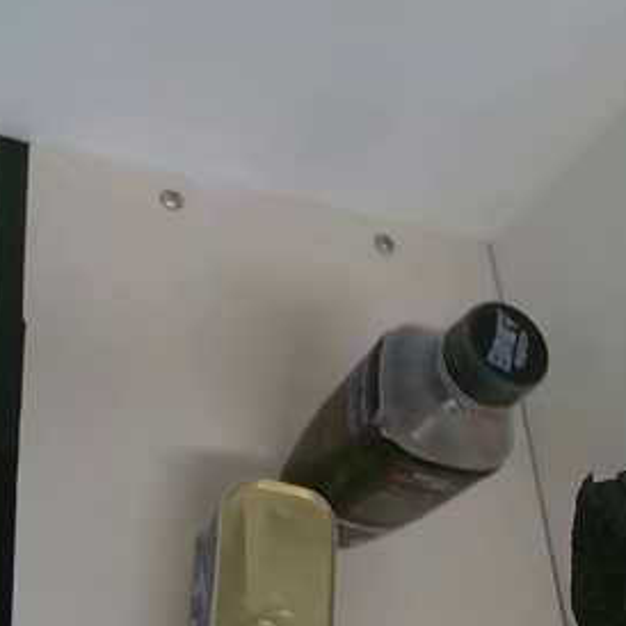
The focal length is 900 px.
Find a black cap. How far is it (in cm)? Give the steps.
Pixel: (496, 355)
Edge pixels: (461, 320), (530, 390)
Size in the image = √((530 - 461)² + (390 - 320)²) = 98 px
True size ≈ 3.8 cm
Distance from the camera = focal length · true size / size in the image = 900 · 3.8 / 98 = 34.9 cm
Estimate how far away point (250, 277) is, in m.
0.52
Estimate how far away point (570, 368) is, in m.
0.54
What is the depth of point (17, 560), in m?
0.40
